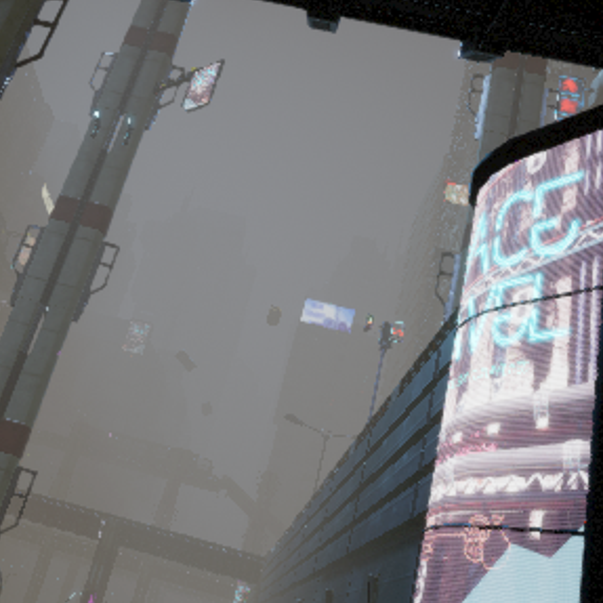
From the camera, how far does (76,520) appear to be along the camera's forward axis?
169ft

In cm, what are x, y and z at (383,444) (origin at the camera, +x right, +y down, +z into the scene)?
(192, 359, 1667)

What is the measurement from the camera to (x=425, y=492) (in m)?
11.7

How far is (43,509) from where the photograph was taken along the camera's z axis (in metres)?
51.7

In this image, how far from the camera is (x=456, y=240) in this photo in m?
71.3

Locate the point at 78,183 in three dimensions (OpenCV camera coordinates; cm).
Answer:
(-876, -447, 2581)

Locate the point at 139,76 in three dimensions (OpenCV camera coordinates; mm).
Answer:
(-6919, -9197, 28560)

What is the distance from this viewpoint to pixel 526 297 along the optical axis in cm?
965

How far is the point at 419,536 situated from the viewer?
12082 millimetres

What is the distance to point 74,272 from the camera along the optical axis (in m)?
24.1

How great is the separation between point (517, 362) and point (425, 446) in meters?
4.05

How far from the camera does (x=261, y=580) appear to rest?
50.2 metres

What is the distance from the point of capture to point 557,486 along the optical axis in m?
7.50
